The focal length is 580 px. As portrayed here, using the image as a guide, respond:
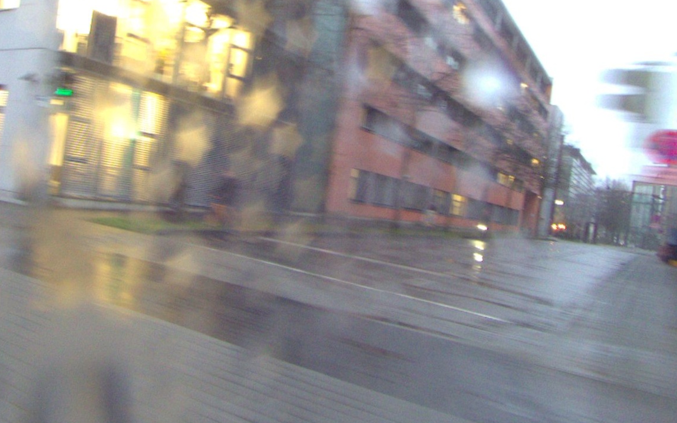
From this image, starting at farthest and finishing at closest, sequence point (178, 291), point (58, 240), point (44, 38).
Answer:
1. point (44, 38)
2. point (58, 240)
3. point (178, 291)

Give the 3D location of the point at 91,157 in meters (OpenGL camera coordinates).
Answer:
(-7.43, 1.58, -16.65)

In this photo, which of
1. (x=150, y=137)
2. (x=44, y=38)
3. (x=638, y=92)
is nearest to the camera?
(x=638, y=92)

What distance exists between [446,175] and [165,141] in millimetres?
31777

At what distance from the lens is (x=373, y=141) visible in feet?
114

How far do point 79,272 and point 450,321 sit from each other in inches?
205

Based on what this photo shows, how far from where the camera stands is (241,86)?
23.2m

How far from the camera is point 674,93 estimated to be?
6781 mm

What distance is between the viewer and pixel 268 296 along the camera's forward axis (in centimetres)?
807

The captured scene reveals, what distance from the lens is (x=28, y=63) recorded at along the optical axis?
15109mm

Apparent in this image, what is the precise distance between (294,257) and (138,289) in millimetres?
5963

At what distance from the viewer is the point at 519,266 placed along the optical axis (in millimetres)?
20431

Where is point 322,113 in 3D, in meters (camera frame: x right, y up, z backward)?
(-0.87, 4.71, -29.11)

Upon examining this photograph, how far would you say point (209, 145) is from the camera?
2176 cm

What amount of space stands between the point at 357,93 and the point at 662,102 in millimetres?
26099

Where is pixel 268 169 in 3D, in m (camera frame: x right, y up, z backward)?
(-3.12, 1.78, -25.32)

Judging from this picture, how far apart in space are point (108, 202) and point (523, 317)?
41.7 feet

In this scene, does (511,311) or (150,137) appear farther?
(150,137)

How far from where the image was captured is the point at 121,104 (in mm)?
20538

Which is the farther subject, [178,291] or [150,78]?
[150,78]

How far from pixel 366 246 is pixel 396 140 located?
20405 mm

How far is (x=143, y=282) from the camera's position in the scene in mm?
7614

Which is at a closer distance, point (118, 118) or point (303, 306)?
point (303, 306)
